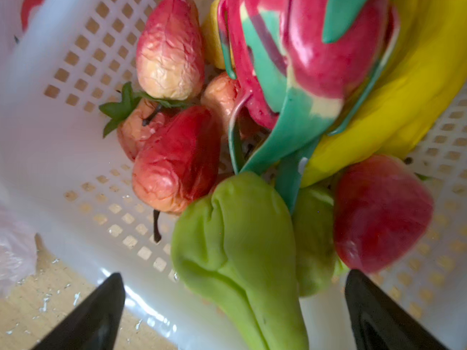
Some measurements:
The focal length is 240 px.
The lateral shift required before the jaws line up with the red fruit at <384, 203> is nine centimetres right.
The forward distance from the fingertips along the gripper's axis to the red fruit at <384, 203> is five centimetres.
